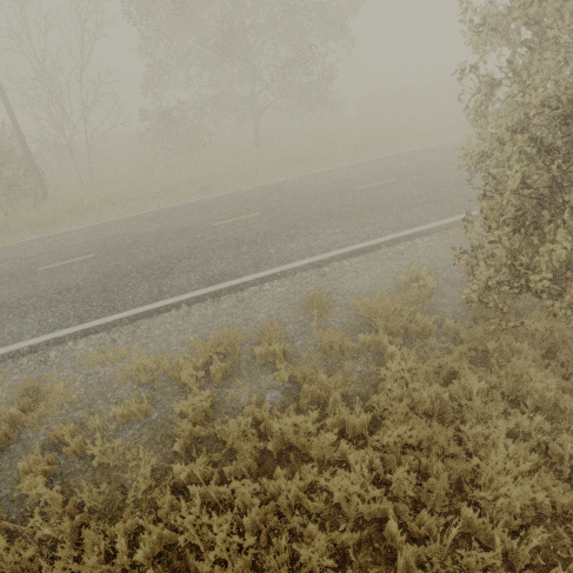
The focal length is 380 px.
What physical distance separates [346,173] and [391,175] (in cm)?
184

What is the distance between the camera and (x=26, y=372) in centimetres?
646

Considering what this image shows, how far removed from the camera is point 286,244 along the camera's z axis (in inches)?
383

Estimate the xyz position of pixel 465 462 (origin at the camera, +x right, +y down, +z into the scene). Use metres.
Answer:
(2.07, 2.07, 4.42)

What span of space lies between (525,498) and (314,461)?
2.20 m

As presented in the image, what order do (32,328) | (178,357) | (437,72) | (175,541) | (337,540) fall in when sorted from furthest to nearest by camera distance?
(437,72), (32,328), (178,357), (175,541), (337,540)

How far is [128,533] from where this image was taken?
4.03m

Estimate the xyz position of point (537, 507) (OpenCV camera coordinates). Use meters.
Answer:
(2.64, 2.36, 4.05)

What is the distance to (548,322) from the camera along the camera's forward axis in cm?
561

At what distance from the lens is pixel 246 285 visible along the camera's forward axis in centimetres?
832

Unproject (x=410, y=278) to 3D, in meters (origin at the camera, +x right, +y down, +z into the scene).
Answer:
(2.38, -0.13, 7.58)

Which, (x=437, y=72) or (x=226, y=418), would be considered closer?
(x=226, y=418)

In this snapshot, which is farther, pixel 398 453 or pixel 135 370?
pixel 135 370

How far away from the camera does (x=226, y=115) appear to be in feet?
71.1

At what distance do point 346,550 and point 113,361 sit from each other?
473 cm

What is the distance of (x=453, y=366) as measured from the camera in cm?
520

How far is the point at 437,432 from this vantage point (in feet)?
14.2

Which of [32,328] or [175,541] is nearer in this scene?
[175,541]

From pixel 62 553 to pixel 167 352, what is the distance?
11.4 feet

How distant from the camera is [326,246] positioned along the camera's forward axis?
31.0 feet

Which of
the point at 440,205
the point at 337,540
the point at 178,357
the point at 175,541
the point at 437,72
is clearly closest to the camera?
the point at 337,540

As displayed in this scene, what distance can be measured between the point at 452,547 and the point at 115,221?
42.8 ft

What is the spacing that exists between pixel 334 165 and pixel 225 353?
12.9m
